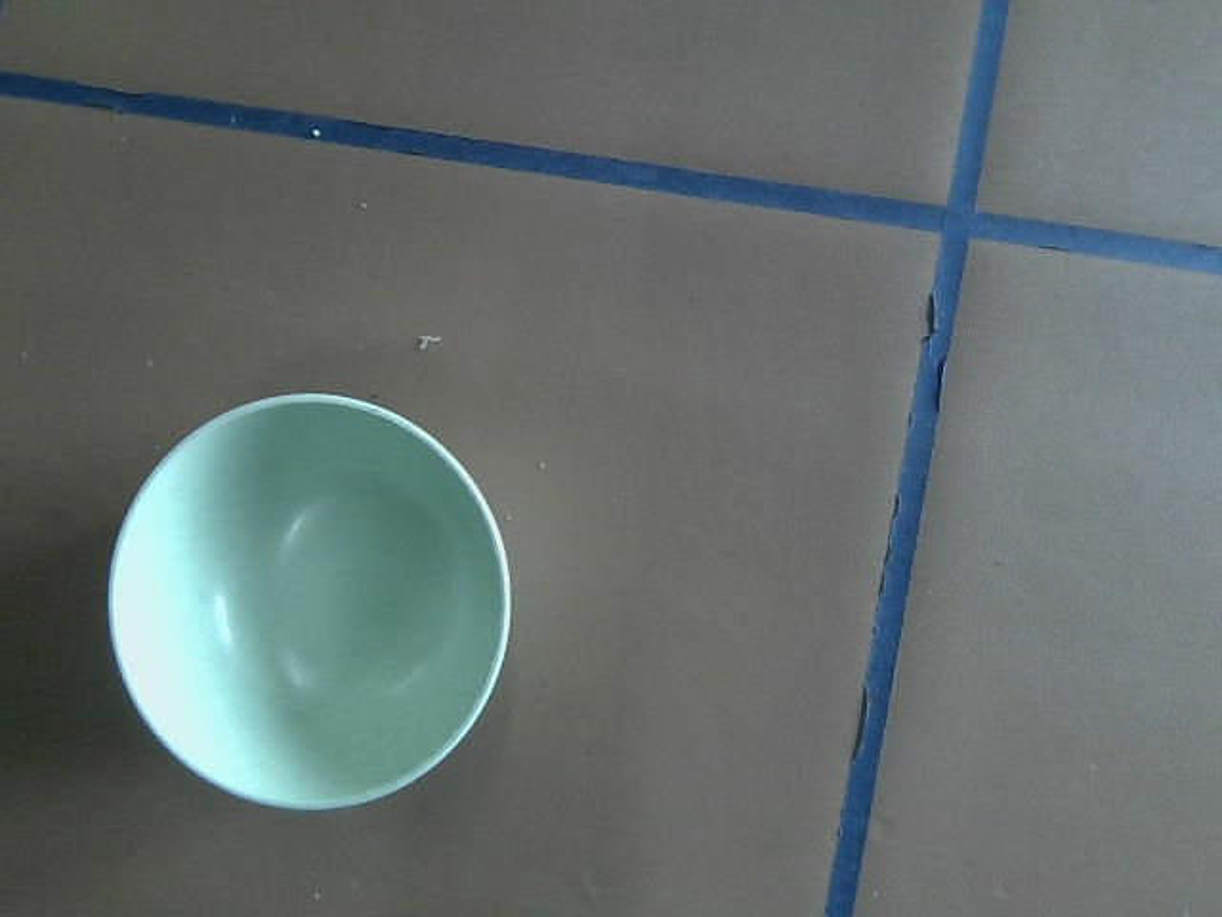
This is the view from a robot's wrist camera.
I'm about to grab the pale mint-green round bowl. How wide is it? Reply in plain English.
Answer: Edge to edge, the pale mint-green round bowl spans 134 mm.
How far away from the viewer does the pale mint-green round bowl sit? Reply in plain English.
Answer: The pale mint-green round bowl sits 334 mm from the camera.
